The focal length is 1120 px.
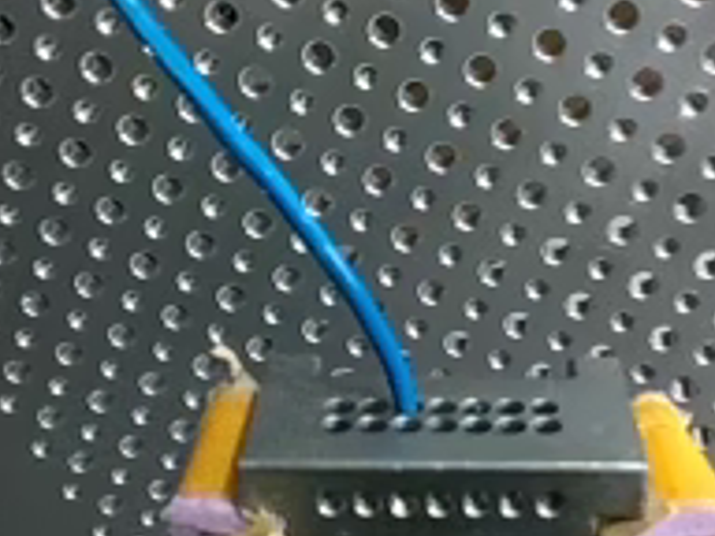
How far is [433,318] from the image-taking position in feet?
1.131

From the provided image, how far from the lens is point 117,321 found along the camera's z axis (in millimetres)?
362

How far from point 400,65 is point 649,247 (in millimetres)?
90

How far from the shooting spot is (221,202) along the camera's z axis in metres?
0.341

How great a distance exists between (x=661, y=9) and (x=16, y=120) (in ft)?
0.605

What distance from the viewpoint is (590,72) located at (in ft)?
0.988

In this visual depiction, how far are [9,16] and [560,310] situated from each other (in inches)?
7.04

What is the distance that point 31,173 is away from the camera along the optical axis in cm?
34.0

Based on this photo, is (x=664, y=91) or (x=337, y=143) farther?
(x=337, y=143)

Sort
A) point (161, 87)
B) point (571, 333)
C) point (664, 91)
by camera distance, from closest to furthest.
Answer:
point (664, 91) → point (161, 87) → point (571, 333)

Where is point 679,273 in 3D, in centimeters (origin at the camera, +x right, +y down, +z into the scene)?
(9.5, 0.2, 32.6)

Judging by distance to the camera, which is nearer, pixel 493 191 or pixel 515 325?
pixel 493 191

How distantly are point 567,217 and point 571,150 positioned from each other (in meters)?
0.021

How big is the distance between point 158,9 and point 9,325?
121 millimetres

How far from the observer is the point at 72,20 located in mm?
314

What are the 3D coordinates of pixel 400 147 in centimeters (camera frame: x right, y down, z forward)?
(1.2, -3.5, 32.0)

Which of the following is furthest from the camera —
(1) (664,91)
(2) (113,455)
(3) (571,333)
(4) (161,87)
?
(2) (113,455)

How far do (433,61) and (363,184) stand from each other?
43 millimetres

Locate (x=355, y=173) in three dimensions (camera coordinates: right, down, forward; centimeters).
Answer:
(0.0, -2.8, 32.5)

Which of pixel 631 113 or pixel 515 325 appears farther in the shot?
pixel 515 325

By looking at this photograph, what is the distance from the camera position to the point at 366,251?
0.337 metres

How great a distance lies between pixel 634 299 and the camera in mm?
332

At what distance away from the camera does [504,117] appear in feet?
1.017
